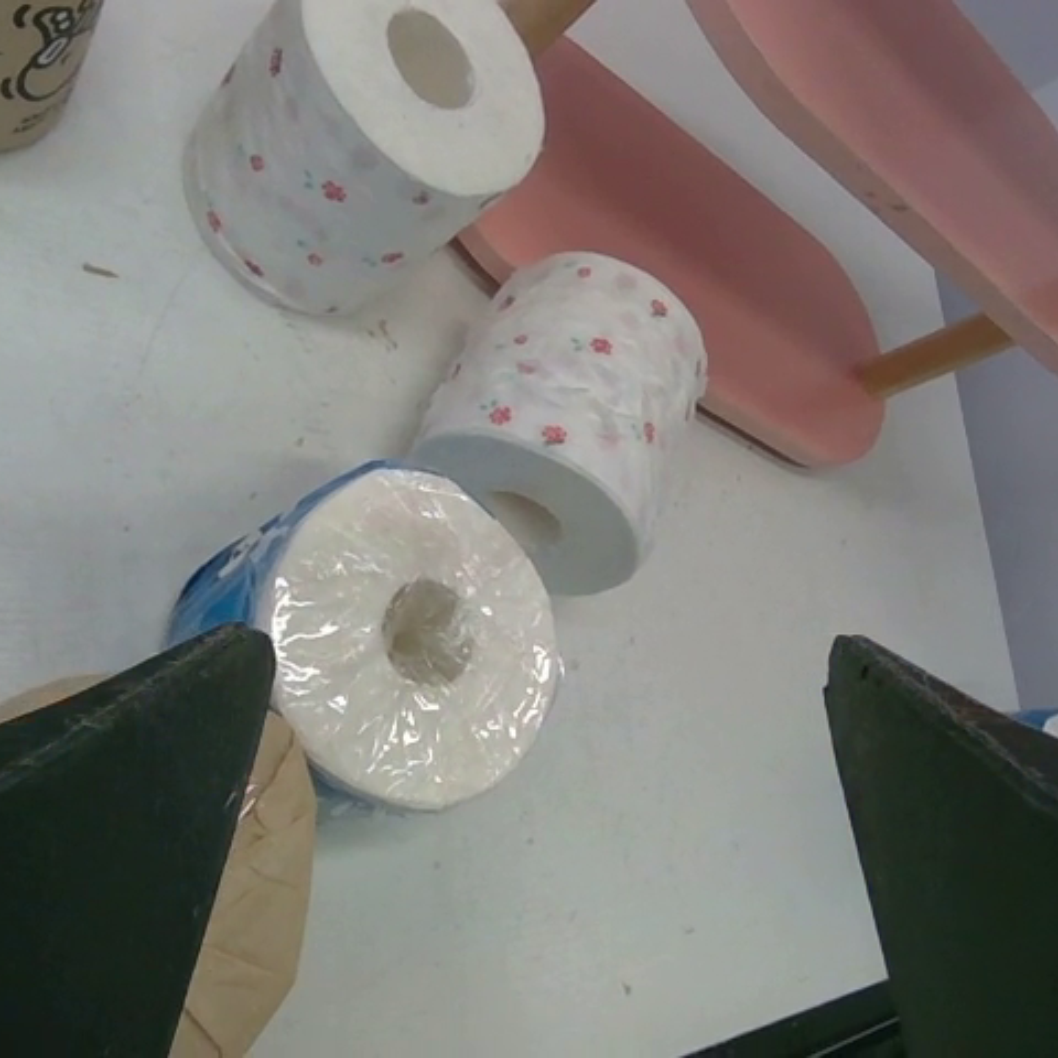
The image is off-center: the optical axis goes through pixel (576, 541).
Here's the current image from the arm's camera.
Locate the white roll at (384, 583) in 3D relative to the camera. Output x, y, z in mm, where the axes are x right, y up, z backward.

(-60, -13, -299)

